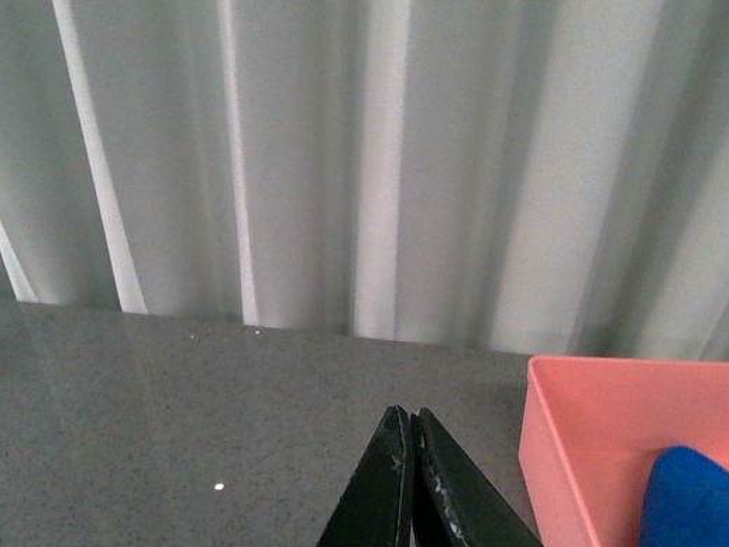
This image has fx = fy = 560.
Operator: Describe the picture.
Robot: A black gripper points over a speckled grey surface with a pinkish-orange bin holding a blue object on the right and a pale curtain behind.
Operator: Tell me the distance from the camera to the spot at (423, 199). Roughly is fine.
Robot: 0.58 meters
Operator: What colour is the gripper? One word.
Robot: Black
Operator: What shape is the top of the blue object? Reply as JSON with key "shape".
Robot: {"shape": "rounded"}
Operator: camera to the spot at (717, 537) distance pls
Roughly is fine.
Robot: 0.36 meters
